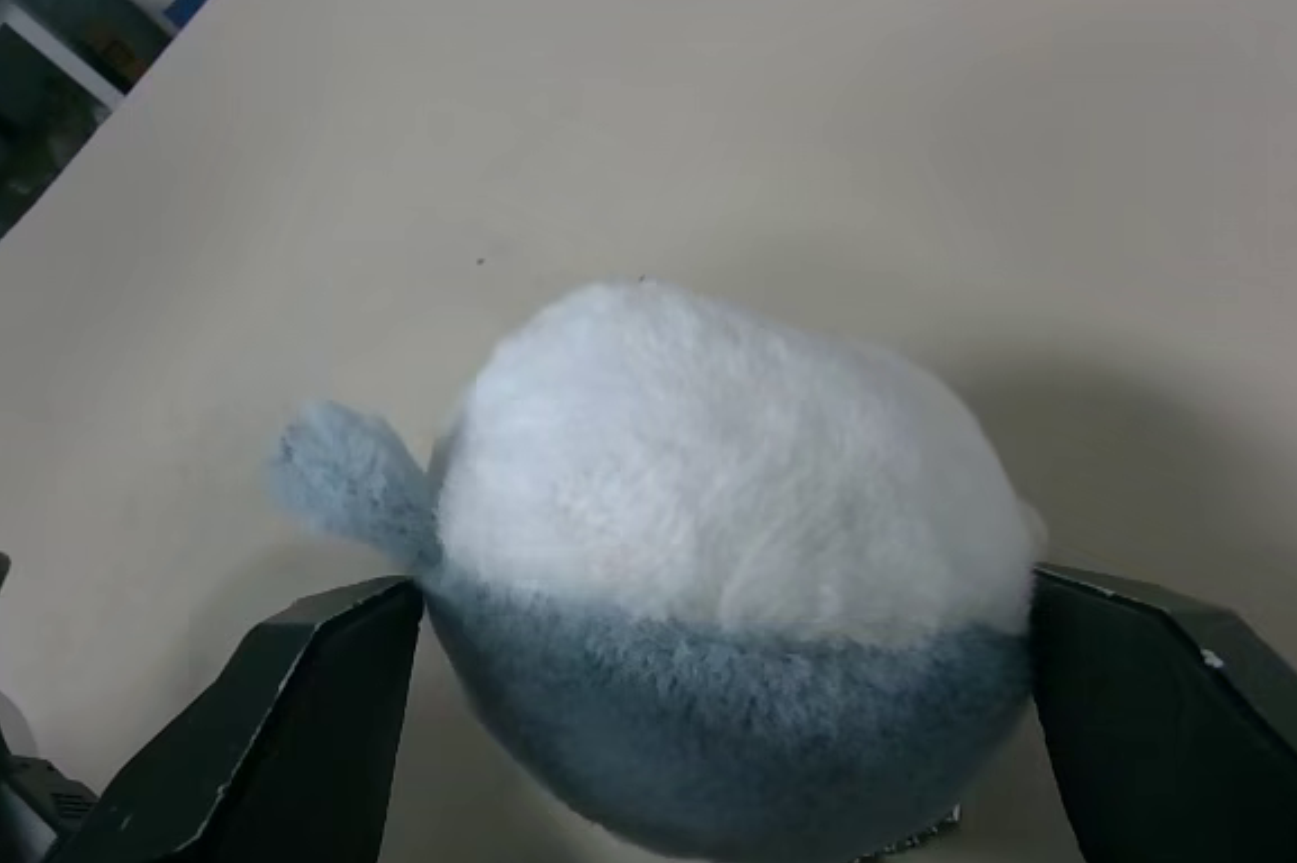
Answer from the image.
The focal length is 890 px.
the fluffy grey-white ball real width (cm) = 6.6
the fluffy grey-white ball depth estimate (cm) = 8.3
